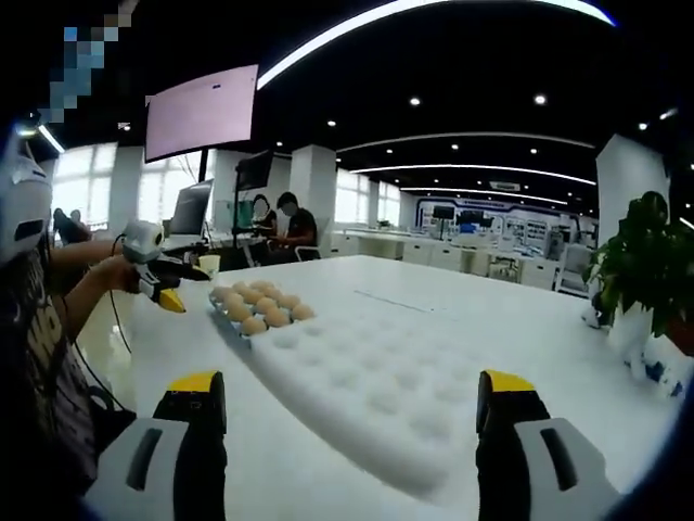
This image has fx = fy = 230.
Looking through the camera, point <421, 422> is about 187 millimeters away.
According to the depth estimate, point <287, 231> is 2613 millimeters from the camera.
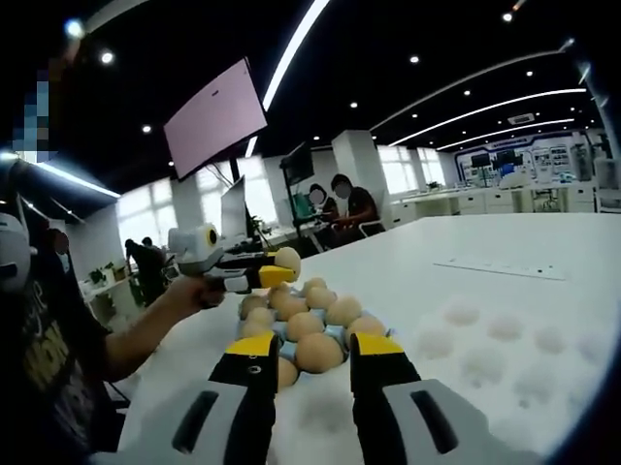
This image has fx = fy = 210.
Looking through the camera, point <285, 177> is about 1991 millimeters away.
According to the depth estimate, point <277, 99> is 2683 millimeters from the camera.
